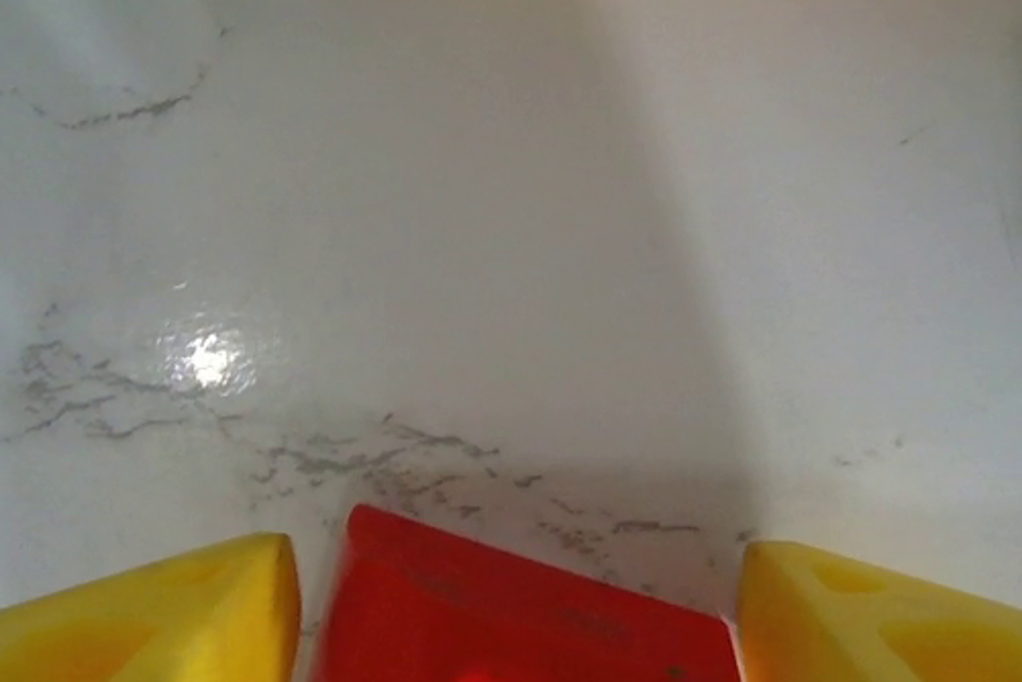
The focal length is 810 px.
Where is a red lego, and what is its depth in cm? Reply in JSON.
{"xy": [464, 648], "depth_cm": 7.8}
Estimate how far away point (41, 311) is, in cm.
10.8
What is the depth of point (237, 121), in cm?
10.4
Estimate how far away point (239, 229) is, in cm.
10.4
